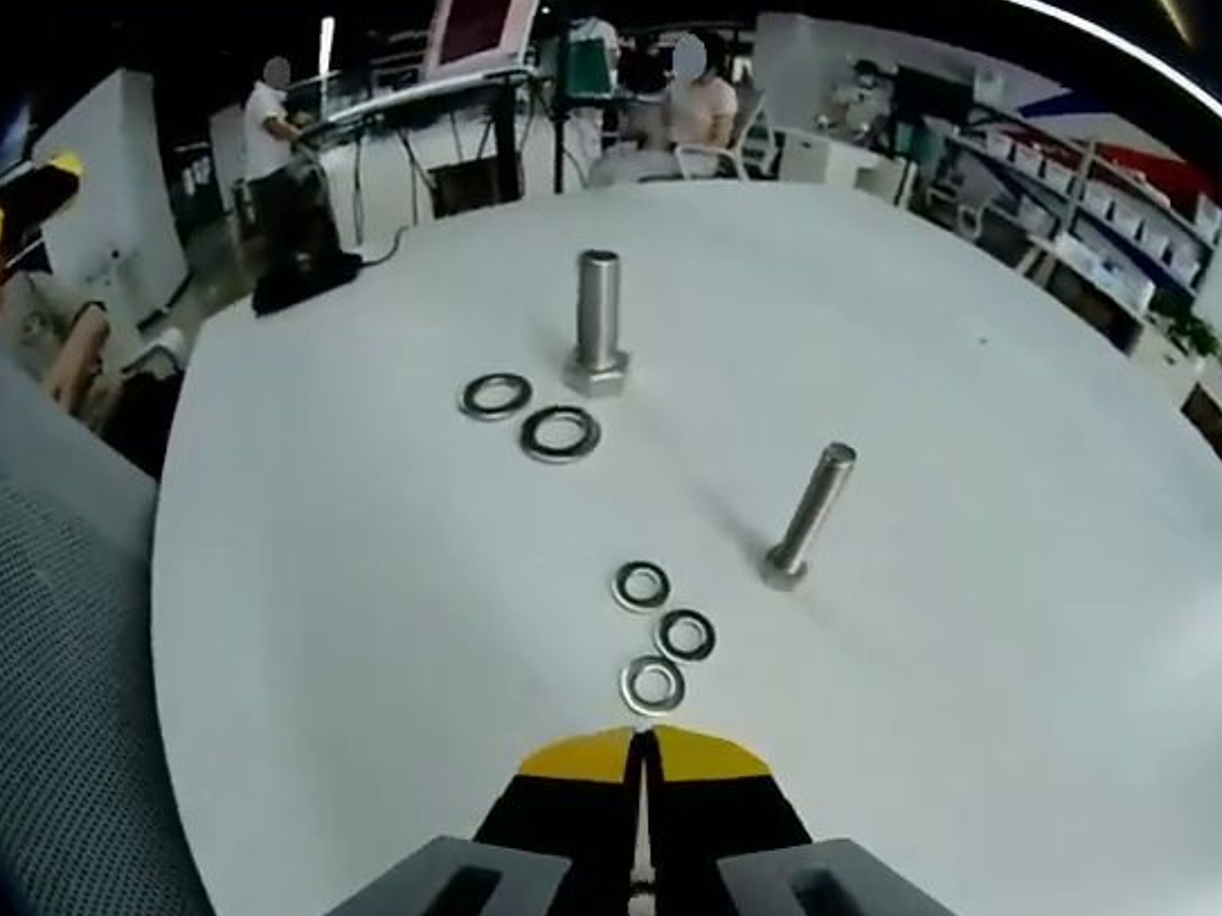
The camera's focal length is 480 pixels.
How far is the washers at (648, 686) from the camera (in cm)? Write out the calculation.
True size ≈ 2.0 cm
Edges: (620, 686), (685, 686)
Size in pixels = 685 − 620 = 65 px
Depth = focal length × true size ÷ size in pixels = 480 × 2.0 ÷ 65 = 14.8 cm
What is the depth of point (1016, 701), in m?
0.13
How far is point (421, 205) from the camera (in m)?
1.48
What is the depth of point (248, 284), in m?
2.25
